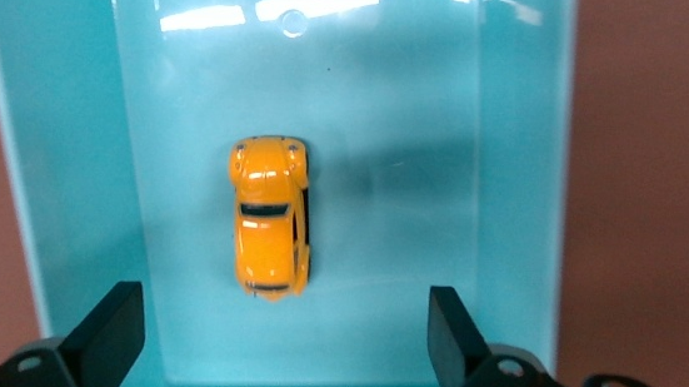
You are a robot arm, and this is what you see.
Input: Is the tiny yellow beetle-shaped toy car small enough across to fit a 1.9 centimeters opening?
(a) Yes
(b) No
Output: b
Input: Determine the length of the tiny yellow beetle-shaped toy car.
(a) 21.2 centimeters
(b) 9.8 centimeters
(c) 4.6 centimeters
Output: b
